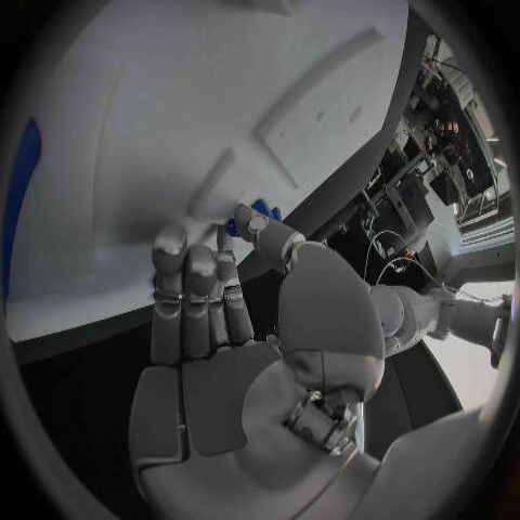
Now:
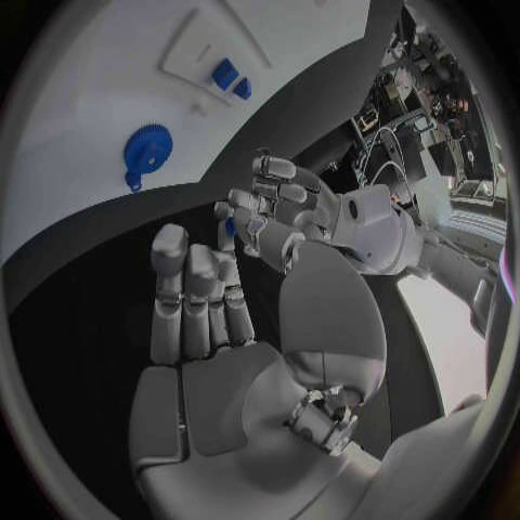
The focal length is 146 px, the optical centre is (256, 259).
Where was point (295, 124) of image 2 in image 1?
[312, 216]
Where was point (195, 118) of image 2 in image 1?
hidden
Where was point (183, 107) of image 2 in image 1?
[213, 238]
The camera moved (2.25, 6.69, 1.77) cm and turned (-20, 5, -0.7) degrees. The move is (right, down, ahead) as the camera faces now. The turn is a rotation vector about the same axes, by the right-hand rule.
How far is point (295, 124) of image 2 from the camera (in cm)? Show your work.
Same point in image 1: (312, 216)
Lens distortion: too large to triangulate
Depth ≈ 31.4 cm
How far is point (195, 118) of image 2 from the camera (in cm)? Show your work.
Same point in image 1: hidden, so can't triangulate
Depth ≈ 14.4 cm
